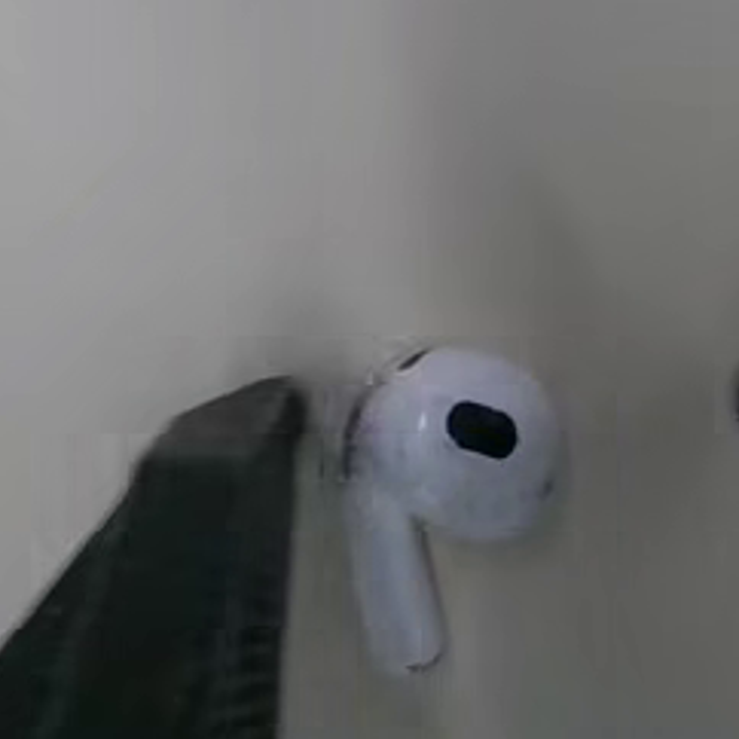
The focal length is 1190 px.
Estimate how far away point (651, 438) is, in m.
0.104
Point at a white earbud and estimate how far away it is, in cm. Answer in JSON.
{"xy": [453, 447], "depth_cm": 10.0}
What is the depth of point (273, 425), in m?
0.092
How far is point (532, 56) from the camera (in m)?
0.098
